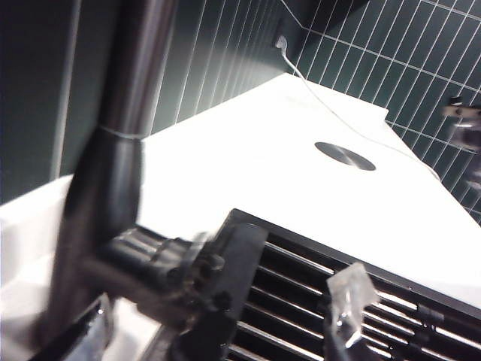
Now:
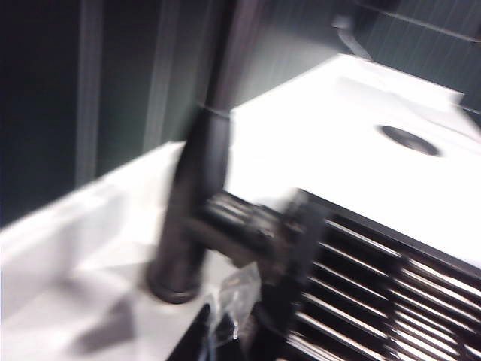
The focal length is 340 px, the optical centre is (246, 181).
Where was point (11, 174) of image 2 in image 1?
out of view
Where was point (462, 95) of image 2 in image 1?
[387, 111]
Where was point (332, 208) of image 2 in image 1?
[265, 227]
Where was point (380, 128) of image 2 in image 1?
[318, 145]
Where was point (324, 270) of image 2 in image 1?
[262, 294]
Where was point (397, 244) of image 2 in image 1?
[331, 261]
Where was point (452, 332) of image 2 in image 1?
[387, 346]
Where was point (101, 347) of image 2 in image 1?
out of view
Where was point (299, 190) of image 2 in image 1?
[232, 210]
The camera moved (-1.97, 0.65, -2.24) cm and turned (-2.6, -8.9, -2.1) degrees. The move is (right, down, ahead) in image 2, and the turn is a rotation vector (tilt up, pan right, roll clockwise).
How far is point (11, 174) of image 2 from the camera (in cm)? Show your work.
Same point in image 1: out of view, so can't triangulate
Depth ≈ 17.6 cm
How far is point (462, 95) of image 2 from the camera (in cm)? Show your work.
Same point in image 1: (387, 111)
Lens distortion: small
Corrected for the turn = (387, 111) rotated by (2.6, 8.9, 2.1) degrees = (459, 95)
Disparity in x = 459 - 462 = -3 px, too small to triangulate
Depth ≈ 180.6 cm
